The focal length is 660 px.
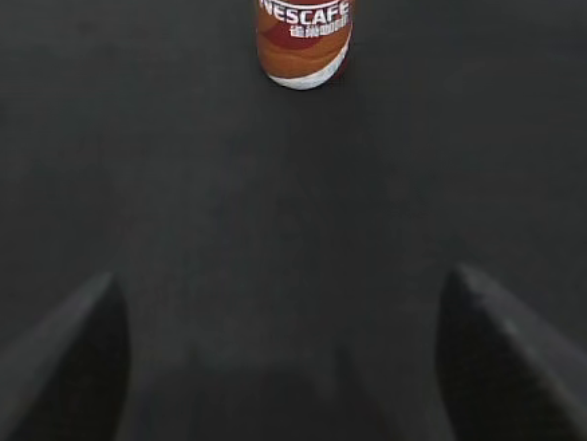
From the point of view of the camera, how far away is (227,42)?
0.386 meters

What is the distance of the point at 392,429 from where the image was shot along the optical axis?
26.4 centimetres

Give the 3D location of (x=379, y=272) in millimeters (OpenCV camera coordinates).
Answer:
(39, 24, 301)

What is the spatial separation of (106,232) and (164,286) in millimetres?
42

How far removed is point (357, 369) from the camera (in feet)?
0.908

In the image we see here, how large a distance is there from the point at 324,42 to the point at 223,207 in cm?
10.0

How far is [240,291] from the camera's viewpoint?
0.297 metres

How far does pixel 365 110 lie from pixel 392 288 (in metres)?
0.108

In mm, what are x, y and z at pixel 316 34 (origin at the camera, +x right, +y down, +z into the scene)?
(12, -94, 328)

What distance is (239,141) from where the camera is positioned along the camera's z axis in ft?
1.130

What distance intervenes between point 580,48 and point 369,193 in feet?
0.546

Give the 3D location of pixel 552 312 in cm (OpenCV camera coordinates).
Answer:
(11.3, 4.0, 29.0)

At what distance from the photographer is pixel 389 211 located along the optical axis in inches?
12.58

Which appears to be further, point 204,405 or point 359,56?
point 359,56

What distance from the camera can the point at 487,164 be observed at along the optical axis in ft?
1.099

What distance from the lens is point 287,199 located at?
0.324m

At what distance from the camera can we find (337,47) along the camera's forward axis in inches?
13.51

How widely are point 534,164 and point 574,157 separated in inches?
0.85

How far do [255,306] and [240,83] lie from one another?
0.453 ft
